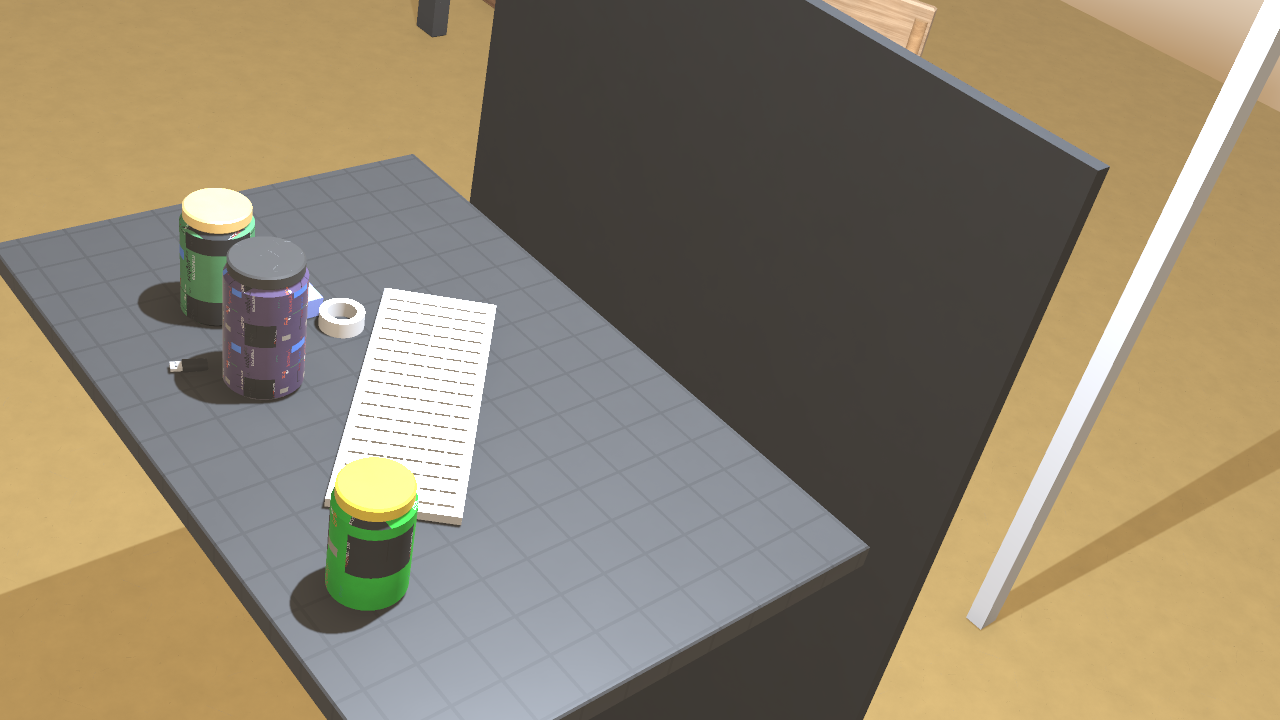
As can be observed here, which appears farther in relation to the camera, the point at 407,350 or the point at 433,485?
the point at 407,350

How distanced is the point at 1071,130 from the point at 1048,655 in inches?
97.59

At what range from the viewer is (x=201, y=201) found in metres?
1.413

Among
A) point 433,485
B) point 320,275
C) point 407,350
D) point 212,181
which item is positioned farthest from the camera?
point 212,181

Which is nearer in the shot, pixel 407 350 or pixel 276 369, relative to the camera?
pixel 276 369

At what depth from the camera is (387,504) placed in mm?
1126

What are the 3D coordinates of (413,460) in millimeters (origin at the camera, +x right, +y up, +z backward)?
(-224, -99, -1335)

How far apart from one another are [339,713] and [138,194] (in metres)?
2.392

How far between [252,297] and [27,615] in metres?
1.172

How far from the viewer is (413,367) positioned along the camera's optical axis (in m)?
1.449

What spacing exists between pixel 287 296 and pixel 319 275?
0.879ft

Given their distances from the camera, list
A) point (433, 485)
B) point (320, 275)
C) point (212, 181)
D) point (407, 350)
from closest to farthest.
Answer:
1. point (433, 485)
2. point (407, 350)
3. point (320, 275)
4. point (212, 181)

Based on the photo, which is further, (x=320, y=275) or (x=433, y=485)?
(x=320, y=275)

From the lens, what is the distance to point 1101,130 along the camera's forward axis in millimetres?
4574

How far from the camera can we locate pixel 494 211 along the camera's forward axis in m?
1.944

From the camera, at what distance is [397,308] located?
5.013ft

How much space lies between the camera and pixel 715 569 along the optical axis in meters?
1.316

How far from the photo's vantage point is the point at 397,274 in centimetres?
161.1

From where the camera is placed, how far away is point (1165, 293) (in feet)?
12.302

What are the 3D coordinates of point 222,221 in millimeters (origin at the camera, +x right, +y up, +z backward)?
(-429, 142, -1391)

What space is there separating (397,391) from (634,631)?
374 millimetres

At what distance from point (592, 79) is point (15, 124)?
222.6cm

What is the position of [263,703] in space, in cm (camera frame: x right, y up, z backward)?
(-59.4, -54.2, -213.4)
